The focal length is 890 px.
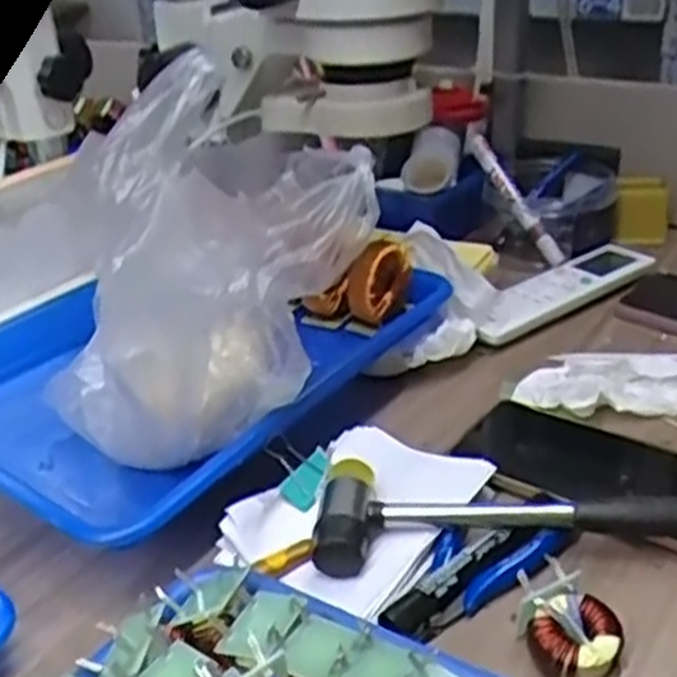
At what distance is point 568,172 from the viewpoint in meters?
0.814

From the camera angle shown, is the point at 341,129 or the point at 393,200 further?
the point at 393,200

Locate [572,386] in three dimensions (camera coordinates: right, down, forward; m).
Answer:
(0.153, 0.031, 0.577)

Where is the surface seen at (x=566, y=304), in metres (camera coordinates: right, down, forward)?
(0.175, -0.026, 0.677)

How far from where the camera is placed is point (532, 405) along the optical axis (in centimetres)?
57.6

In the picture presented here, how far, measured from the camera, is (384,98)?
0.613 meters

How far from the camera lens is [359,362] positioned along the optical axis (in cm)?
61.7

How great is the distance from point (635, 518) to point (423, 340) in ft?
0.678

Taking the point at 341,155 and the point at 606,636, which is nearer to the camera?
the point at 606,636

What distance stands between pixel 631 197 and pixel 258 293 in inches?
19.07

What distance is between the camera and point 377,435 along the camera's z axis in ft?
1.827

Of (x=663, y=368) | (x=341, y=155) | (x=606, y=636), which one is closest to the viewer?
(x=606, y=636)

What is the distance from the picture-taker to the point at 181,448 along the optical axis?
19.27 inches

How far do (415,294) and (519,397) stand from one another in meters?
0.118

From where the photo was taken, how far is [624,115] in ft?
3.038

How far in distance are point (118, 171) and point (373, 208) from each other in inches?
5.29

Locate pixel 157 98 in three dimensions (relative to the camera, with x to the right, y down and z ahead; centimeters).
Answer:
(-9.2, -12.2, 45.6)

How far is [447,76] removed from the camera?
0.918 metres

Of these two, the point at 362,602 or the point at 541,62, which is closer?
the point at 362,602

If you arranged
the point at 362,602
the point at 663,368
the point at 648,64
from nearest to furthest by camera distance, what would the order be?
1. the point at 362,602
2. the point at 663,368
3. the point at 648,64

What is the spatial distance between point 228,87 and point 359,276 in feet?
0.602

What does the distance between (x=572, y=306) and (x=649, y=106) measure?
31.2cm

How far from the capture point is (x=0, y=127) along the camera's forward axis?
77.9cm
